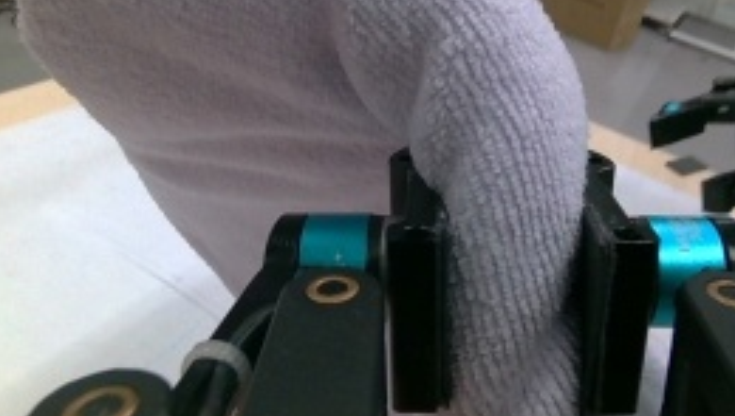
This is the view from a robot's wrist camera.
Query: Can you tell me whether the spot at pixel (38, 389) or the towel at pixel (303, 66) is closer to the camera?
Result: The nearer one is the towel at pixel (303, 66).
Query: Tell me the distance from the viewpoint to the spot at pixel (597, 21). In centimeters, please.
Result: 262.0 cm from the camera.
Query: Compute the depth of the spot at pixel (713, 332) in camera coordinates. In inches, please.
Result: 2.4 in or so.
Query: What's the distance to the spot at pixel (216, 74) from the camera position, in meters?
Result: About 0.099 m.
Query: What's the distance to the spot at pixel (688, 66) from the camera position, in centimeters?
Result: 272.6 cm from the camera.
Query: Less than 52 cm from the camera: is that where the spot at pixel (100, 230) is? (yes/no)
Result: yes
